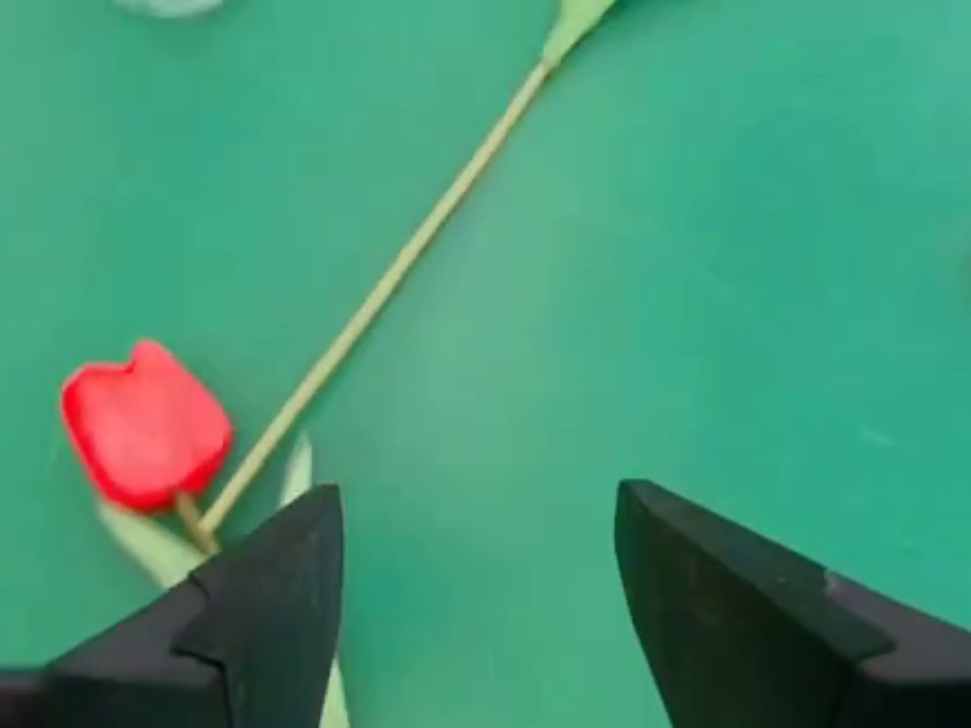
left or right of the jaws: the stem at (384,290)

left

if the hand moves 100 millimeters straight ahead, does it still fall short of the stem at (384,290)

yes

